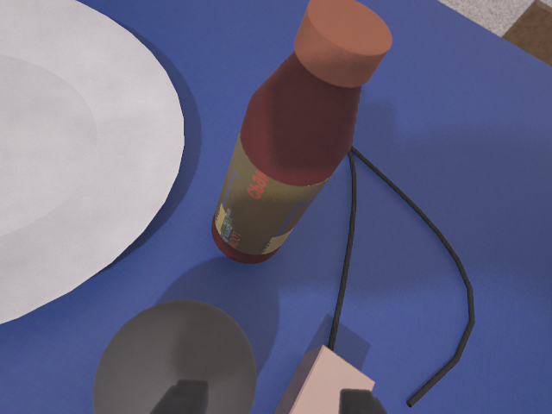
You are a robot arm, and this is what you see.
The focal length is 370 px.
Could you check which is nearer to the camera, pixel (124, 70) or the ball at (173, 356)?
ball at (173, 356)
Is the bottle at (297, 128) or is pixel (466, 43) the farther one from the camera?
pixel (466, 43)
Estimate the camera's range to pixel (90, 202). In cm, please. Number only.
21.4
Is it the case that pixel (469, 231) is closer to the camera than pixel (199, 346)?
nope
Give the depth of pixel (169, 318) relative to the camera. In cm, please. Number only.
14.6
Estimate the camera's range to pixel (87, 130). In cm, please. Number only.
24.3
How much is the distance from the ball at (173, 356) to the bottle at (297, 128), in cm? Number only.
9.4
